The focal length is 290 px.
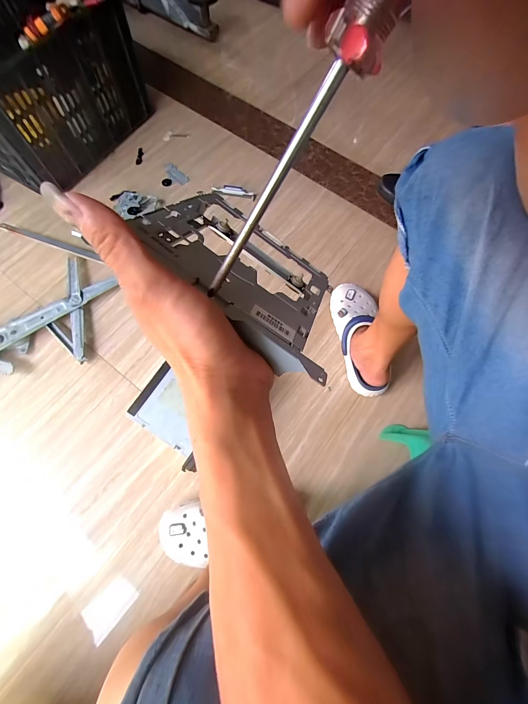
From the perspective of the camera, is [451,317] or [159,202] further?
[159,202]

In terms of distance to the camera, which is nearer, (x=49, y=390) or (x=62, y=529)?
(x=62, y=529)

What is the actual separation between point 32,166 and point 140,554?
98.8 centimetres

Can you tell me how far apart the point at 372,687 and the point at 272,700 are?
4.5cm

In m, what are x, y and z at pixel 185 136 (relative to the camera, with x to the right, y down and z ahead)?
(-0.259, -0.714, 0.957)

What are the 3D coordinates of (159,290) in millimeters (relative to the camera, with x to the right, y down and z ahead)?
(-53, -32, 147)

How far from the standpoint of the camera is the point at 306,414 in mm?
687

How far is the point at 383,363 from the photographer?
0.590 m

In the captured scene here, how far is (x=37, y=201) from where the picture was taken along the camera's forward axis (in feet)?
2.770

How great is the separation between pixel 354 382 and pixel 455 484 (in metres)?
0.429

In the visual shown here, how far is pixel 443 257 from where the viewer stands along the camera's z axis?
299 millimetres

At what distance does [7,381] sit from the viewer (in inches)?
26.99

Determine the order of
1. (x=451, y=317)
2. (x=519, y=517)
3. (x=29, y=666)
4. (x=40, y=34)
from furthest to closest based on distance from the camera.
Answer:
(x=40, y=34)
(x=29, y=666)
(x=451, y=317)
(x=519, y=517)

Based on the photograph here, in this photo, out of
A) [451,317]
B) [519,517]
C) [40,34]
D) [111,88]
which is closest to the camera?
[519,517]

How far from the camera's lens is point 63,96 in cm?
74.9

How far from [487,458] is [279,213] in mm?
824

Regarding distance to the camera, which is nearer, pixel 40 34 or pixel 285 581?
pixel 285 581

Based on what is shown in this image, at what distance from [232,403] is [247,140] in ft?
3.524

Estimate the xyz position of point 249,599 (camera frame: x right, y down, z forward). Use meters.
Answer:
(-0.007, 0.112, 0.131)

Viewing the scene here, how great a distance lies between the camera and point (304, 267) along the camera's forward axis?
26.7cm

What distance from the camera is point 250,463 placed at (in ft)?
0.492

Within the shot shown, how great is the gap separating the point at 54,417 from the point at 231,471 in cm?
71.7

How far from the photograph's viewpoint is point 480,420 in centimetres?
29.3
